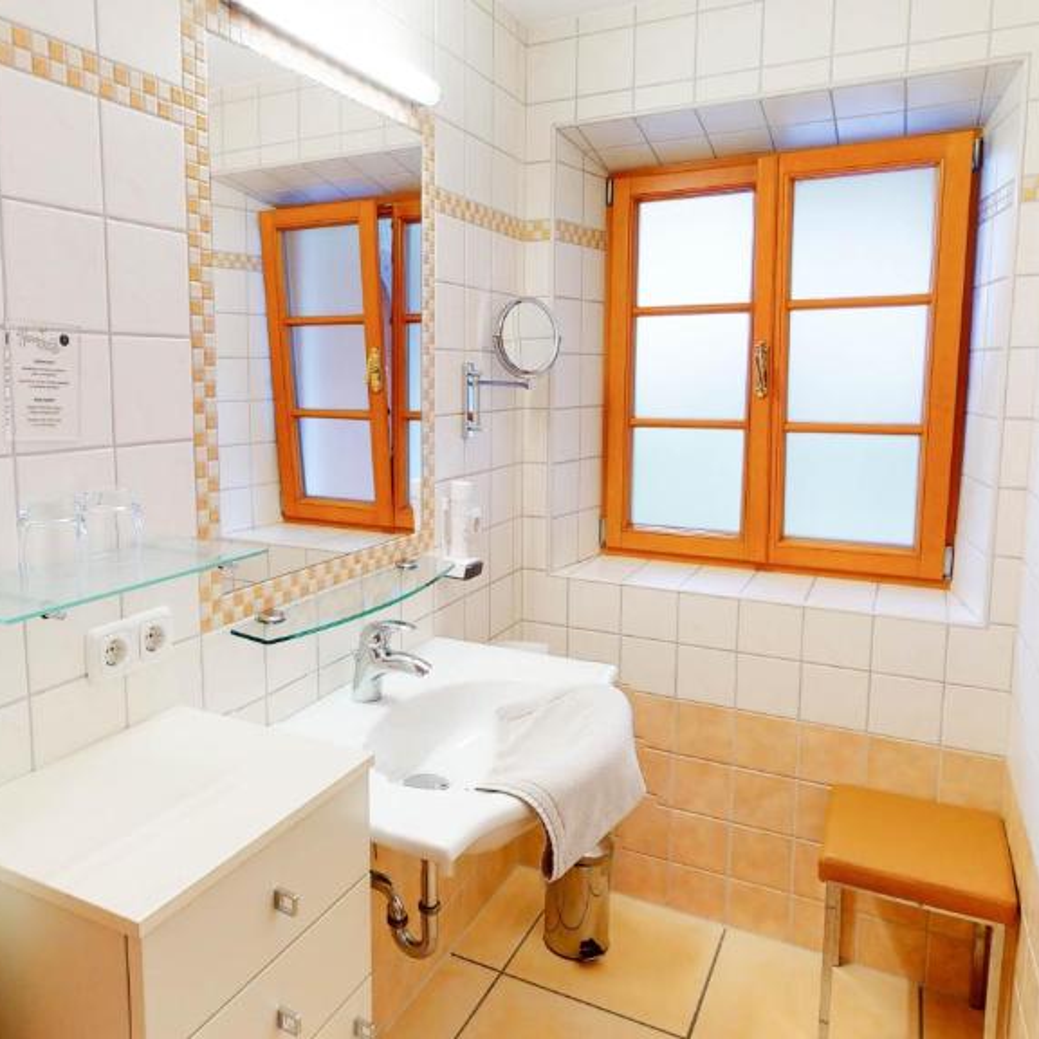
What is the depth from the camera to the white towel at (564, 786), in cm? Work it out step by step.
Edges: (478, 789), (609, 684)
Physical span across the view ≈ 29.6 cm
Span in pixels = √((609 − 478)² + (789 − 684)²) = 168 px
Focal length ≈ 890 px
Distance from the camera = focal length × physical span / span in pixels = 890 × 29.6 / 168 = 156.8 cm
